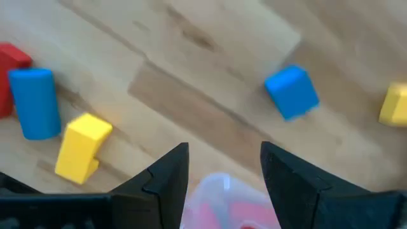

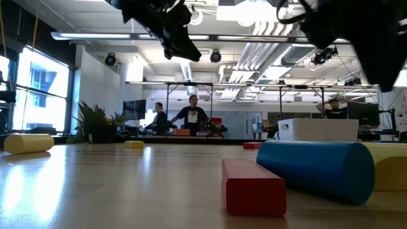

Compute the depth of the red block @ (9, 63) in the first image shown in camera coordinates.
18.0cm.
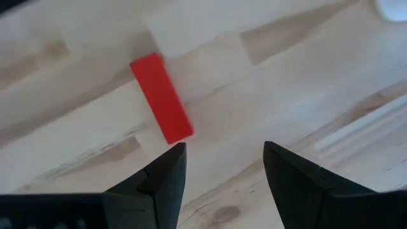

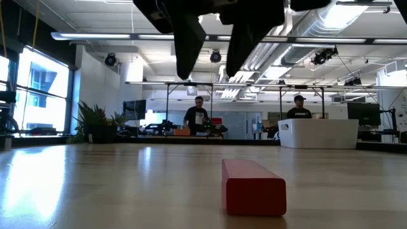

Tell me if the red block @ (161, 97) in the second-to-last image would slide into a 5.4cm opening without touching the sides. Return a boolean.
True
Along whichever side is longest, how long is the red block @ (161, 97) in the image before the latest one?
7.5cm.
